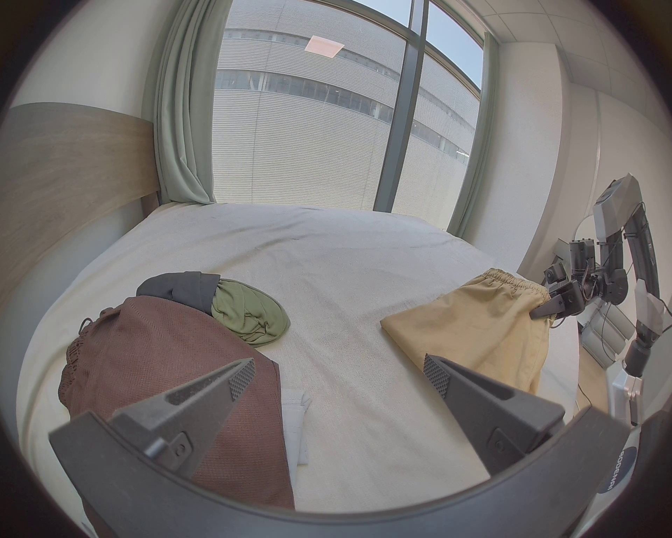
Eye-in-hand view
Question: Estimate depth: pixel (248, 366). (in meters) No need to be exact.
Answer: 0.08 meters

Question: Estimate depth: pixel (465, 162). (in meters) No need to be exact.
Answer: 1.51 meters

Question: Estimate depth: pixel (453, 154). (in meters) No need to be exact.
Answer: 1.44 meters

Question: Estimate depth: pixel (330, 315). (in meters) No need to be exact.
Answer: 0.32 meters

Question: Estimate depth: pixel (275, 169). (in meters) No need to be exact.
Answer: 1.05 meters

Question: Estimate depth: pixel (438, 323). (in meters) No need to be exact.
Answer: 0.28 meters

